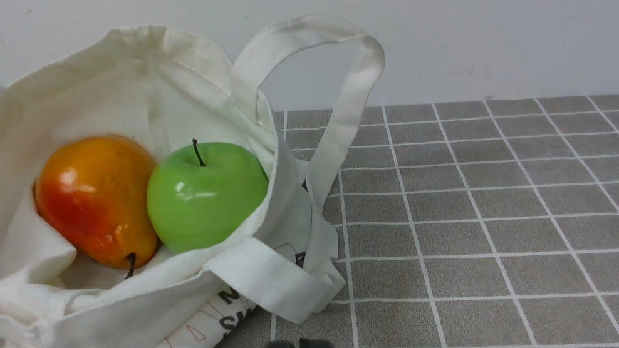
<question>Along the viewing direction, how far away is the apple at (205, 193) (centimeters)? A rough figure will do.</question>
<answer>around 32 cm</answer>
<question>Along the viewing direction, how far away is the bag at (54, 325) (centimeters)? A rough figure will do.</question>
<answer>around 25 cm</answer>
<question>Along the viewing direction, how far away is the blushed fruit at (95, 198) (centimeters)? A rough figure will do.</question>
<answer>around 34 cm</answer>
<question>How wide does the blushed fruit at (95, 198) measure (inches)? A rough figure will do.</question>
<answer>around 3 in</answer>
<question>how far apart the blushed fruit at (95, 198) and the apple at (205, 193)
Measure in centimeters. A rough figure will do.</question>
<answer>around 7 cm</answer>
